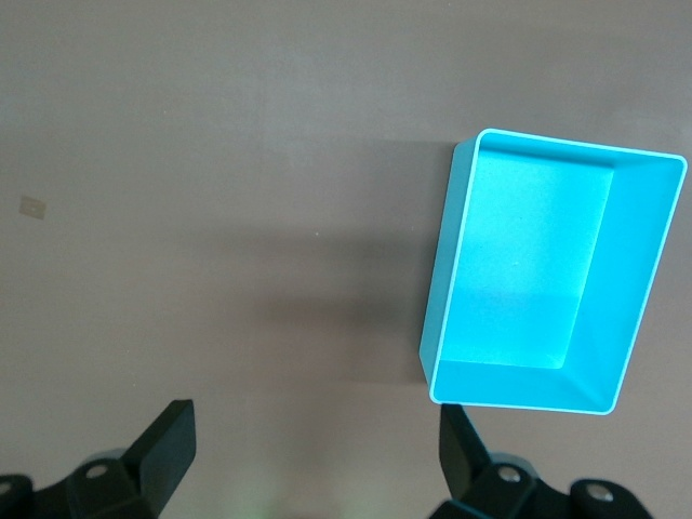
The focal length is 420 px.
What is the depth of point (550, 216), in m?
0.56
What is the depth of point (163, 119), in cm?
50.2
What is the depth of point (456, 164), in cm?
50.5
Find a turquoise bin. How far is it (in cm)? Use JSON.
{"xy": [556, 224], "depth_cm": 56.1}
